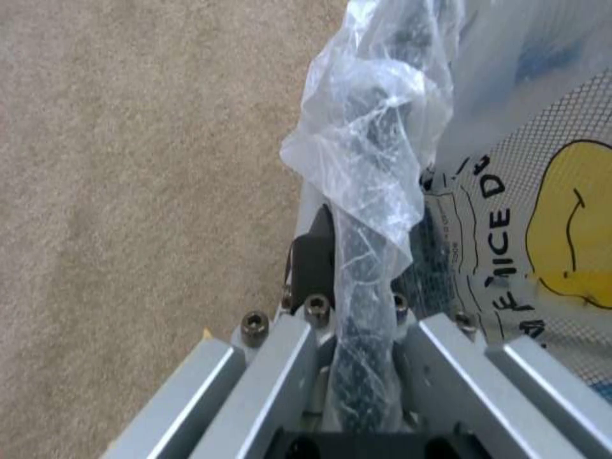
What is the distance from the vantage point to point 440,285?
284 millimetres

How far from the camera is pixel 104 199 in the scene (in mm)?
366

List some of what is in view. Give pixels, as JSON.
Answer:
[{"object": "clear liner", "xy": [370, 159]}]

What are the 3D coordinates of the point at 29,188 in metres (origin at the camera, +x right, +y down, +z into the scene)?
(-0.321, -0.038, 0.361)

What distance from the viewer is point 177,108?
0.399 metres

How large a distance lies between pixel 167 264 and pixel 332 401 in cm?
30.9

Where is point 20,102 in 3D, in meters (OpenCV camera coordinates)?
(-0.350, -0.120, 0.381)

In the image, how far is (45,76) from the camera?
39.1cm

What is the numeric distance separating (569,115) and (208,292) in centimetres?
33.7

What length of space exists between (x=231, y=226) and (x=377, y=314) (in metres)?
0.300

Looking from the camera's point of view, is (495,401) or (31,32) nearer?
(495,401)

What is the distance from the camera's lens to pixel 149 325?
0.342m

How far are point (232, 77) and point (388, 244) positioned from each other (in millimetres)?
379

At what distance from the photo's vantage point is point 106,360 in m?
0.330

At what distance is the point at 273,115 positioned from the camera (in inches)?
16.23

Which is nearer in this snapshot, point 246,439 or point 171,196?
point 246,439

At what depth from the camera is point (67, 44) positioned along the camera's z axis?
0.403 m
